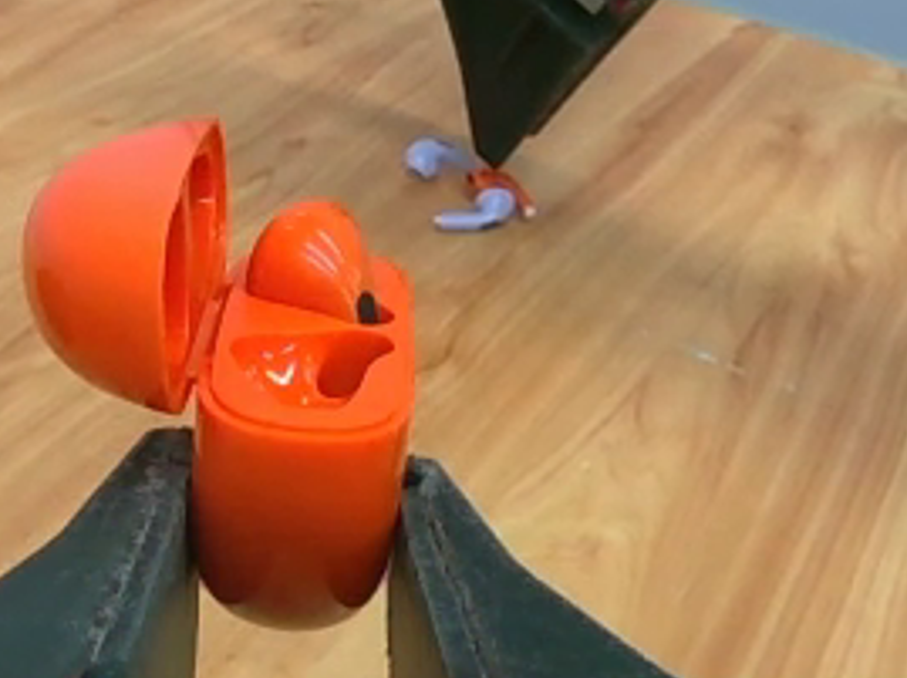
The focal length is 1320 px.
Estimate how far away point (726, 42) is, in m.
0.670
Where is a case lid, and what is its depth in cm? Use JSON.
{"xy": [126, 231], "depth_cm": 11.7}
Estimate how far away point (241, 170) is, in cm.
53.9
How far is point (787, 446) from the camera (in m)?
0.424
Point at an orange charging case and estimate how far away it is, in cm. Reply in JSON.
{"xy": [298, 372], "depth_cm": 12.4}
